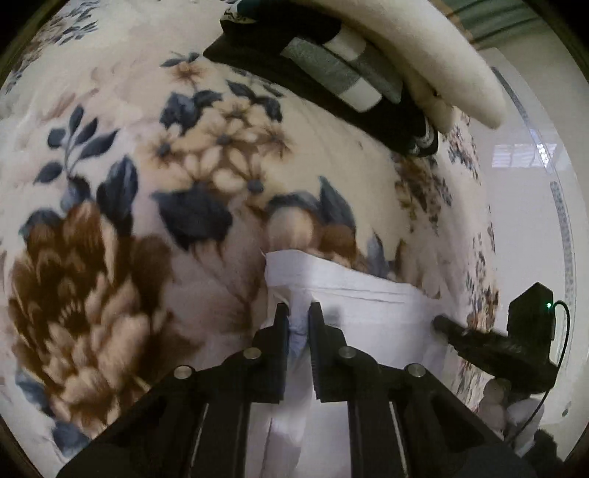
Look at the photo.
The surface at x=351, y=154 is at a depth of 7.8 in.
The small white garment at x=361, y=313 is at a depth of 6.8 in.
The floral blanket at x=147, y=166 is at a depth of 4.2 in.
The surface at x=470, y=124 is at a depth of 20.7 in.
